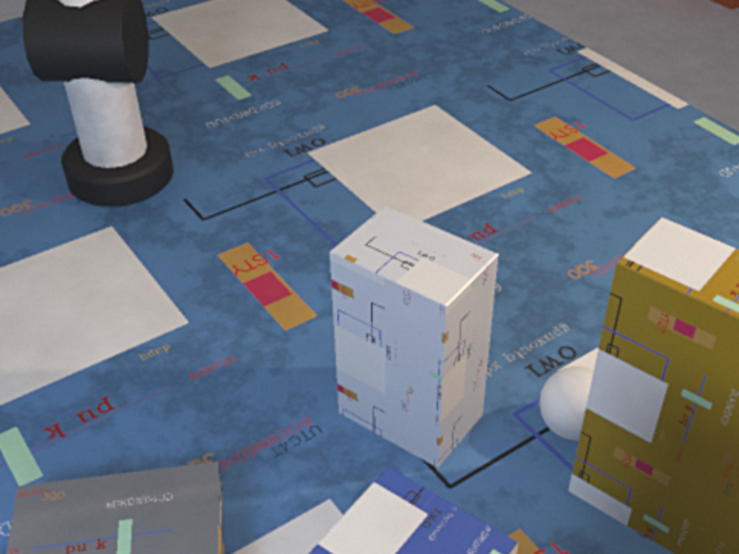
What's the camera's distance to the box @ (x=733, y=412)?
It's about 0.543 m away.

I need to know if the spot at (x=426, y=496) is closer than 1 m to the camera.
yes

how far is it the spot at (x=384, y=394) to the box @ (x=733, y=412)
0.252 m

